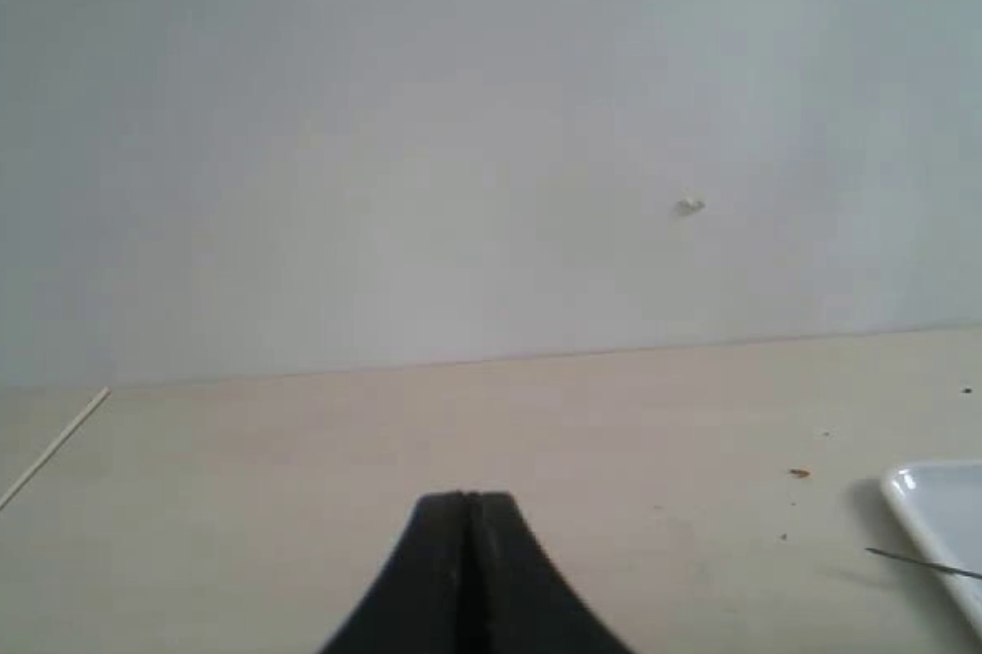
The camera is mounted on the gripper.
Determine if the thin grey metal skewer at (939, 567) is positioned left of the end effector. (Y/N)
Answer: N
i need the depth for the thin grey metal skewer at (939, 567)
I need it in cm.
Answer: 41.5 centimetres
In the wrist cam, what up/down offset separates the end effector's pointing axis from the thin grey metal skewer at (939, 567)? I need it in cm.
Answer: 18.3 centimetres down
